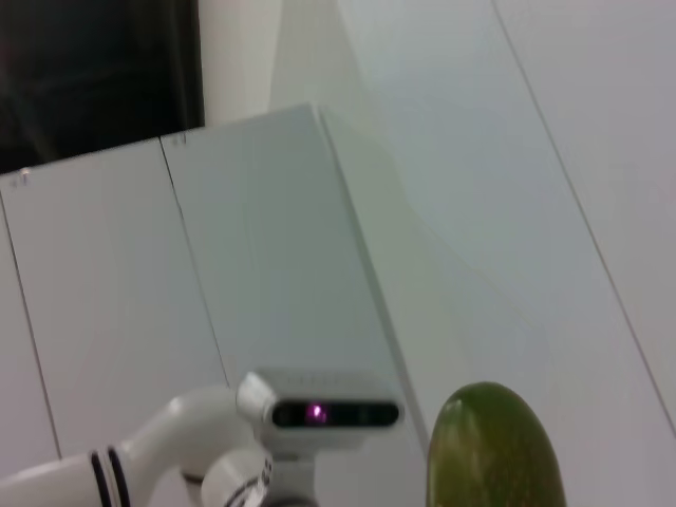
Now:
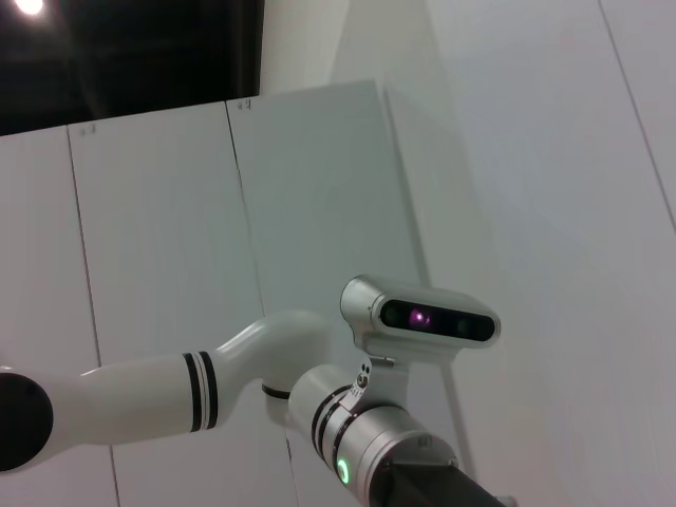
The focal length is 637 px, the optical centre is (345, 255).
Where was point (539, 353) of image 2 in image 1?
[492, 376]
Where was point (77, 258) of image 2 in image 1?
[20, 317]
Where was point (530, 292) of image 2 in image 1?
[477, 316]
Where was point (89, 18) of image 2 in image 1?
[22, 54]
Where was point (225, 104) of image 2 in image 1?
[160, 141]
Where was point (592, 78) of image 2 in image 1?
[510, 108]
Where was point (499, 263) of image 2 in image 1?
[446, 287]
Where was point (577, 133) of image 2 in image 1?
[502, 162]
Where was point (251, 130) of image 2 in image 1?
[190, 167]
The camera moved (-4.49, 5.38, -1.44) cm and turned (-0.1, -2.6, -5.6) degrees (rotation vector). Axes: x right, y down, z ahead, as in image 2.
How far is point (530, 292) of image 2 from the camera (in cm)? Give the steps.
Same point in image 1: (477, 316)
Lens distortion: small
Corrected for the turn = (477, 316) rotated by (0.1, 2.6, 5.6) degrees = (501, 330)
Disparity in y = 330 - 292 = 38 px
Pixels from centre = 330 - 255 = 75 px
Depth = (focal length * move down - pixels from centre * move ahead) / disparity = (637 * 5.38 - 75 * (-1.44)) / 38 = (3427.06 - (-108)) / 38 = 3535.06 / 38 = 93.0 cm
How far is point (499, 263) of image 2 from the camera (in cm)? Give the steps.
Same point in image 1: (446, 287)
Lens distortion: small
Corrected for the turn = (446, 287) rotated by (0.1, 2.6, 5.6) degrees = (472, 297)
Disparity in y = 297 - 263 = 34 px
Pixels from centre = 297 - 255 = 42 px
Depth = (focal length * move down - pixels from centre * move ahead) / disparity = (637 * 5.38 - 42 * (-1.44)) / 34 = (3427.06 - (-60.48)) / 34 = 3487.54 / 34 = 102.6 cm
